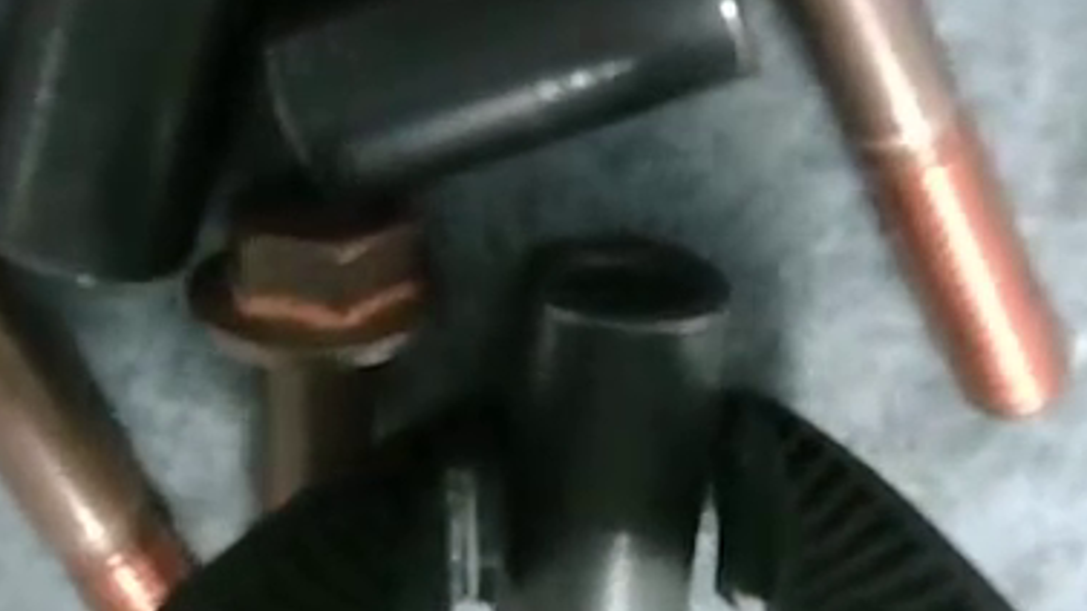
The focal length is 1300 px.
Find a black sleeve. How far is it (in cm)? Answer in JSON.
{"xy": [615, 350], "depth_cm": 11.3}
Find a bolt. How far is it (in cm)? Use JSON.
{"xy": [826, 47], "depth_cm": 11.5}
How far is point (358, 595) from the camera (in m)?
0.10
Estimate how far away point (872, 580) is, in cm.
10.0
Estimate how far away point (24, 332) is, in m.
0.13
